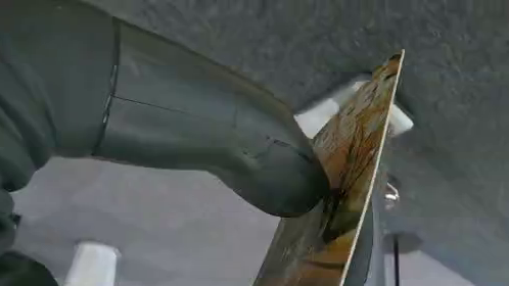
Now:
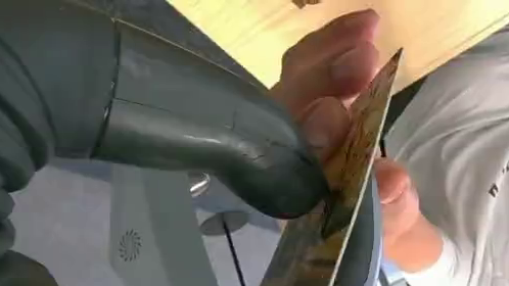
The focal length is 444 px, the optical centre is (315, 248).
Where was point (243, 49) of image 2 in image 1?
out of view
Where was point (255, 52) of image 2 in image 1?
out of view
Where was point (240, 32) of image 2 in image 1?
out of view
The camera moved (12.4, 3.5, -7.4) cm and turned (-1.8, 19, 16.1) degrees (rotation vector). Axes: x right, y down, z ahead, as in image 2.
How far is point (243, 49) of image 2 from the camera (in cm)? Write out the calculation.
Same point in image 1: out of view, so can't triangulate
Depth ≈ 43.4 cm
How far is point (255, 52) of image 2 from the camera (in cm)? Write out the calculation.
Same point in image 1: out of view, so can't triangulate
Depth ≈ 44.4 cm
